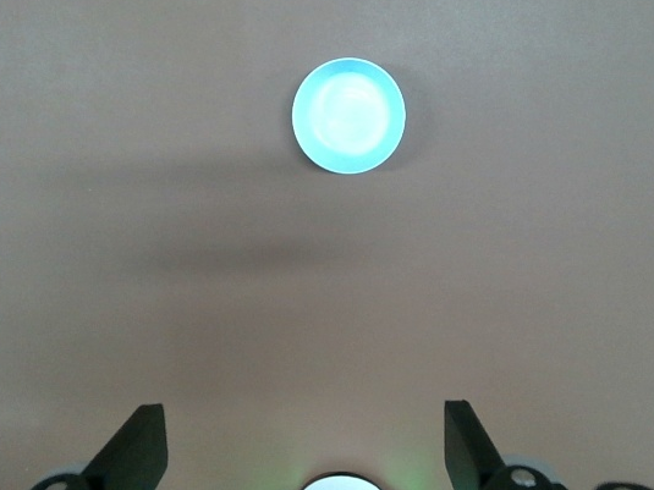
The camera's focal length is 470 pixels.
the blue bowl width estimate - 12.2 centimetres
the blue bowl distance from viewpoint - 52.5 centimetres
